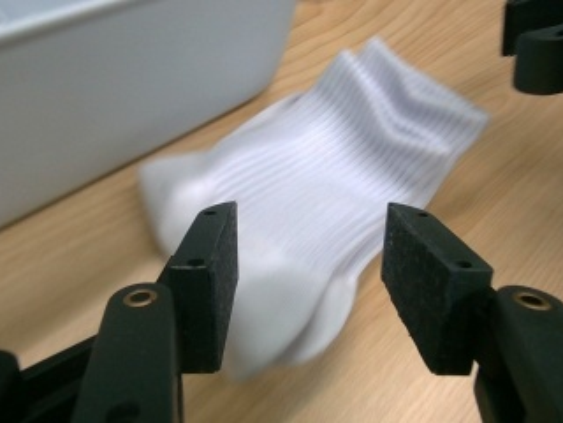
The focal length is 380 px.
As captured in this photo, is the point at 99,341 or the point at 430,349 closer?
the point at 99,341

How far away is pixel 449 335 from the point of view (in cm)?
8.0

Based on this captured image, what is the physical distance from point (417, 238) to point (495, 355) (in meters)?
0.028

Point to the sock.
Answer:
(324, 177)

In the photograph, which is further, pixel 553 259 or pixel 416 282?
pixel 553 259

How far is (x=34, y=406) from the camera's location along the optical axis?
6.3cm

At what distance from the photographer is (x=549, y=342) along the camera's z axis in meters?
0.061

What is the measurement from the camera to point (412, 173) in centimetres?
25.7

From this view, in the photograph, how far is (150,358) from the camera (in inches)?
2.24

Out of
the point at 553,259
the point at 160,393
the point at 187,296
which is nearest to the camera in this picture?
the point at 160,393

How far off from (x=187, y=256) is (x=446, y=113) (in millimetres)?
241

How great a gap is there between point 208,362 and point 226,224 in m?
0.035

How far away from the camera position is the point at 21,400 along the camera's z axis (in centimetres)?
6.0

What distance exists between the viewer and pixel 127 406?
49 mm

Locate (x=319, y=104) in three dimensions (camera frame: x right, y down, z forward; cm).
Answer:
(2.8, -7.8, 28.2)

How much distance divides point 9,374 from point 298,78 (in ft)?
0.970

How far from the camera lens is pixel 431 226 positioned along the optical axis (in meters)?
0.095

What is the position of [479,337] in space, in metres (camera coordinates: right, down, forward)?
(0.041, 0.026, 0.079)
